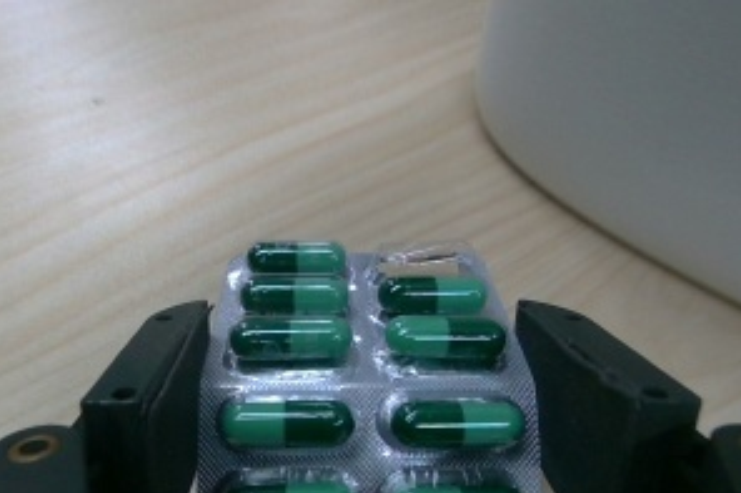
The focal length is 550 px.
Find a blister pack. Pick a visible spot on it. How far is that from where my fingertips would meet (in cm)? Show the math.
Where the fingertips would meet: at (364, 336), depth: about 11.4 cm
Blister pack: at (371, 476), depth: about 8.1 cm
Forward = object depth - fingertip depth = 8.1 - 11.4 = -3.3 cm
Right of the fingertips: about -0.2 cm
Down from the fingertips: about 1.9 cm
Total distance = sqrt(forward^2 + right^2 + down^2) = sqrt((-3.3)^2 + (-0.2)^2 + 1.9^2) = 3.8 cm
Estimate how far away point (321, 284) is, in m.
0.10
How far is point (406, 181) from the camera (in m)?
0.17
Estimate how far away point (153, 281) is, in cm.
14.8
